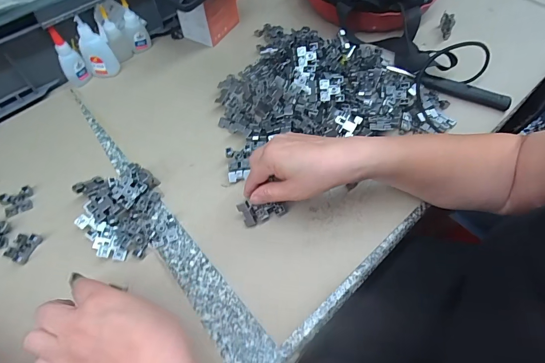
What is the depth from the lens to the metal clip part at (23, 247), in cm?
36.4
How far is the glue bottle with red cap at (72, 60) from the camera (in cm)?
48.1
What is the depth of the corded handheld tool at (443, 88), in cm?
49.2
